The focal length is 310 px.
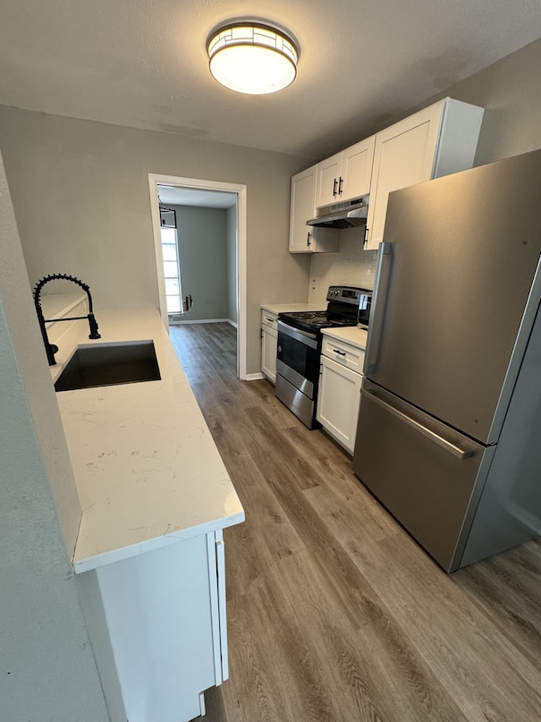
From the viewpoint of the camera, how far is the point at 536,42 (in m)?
1.57

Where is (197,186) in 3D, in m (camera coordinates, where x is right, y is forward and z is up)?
(-0.72, 3.06, 1.71)

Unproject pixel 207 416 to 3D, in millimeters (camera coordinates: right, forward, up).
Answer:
(-601, 2943, -538)

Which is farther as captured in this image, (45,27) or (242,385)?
(242,385)

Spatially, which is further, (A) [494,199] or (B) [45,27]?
(B) [45,27]

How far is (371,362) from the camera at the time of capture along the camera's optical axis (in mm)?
1841

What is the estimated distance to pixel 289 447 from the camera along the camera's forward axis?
247cm

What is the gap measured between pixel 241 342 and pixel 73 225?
1.96m

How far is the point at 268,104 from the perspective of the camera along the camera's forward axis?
2.26m

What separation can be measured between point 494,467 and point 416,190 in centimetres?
130

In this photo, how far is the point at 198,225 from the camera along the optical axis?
22.0 feet

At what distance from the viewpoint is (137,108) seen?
239 centimetres

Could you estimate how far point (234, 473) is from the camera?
84.7 inches

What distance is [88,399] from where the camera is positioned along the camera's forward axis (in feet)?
3.76

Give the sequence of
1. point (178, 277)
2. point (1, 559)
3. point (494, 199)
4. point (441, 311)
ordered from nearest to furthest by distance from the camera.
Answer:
point (1, 559)
point (494, 199)
point (441, 311)
point (178, 277)

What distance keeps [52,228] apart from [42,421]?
9.73ft

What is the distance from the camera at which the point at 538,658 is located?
117cm

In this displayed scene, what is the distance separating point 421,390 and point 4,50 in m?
2.93

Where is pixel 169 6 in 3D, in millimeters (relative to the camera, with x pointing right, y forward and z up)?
(-461, 1434, 1614)

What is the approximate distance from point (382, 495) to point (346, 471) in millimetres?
375

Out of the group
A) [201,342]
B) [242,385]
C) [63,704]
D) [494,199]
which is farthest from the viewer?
[201,342]

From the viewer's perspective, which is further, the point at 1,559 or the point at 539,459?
the point at 539,459

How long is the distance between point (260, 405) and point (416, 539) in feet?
6.04
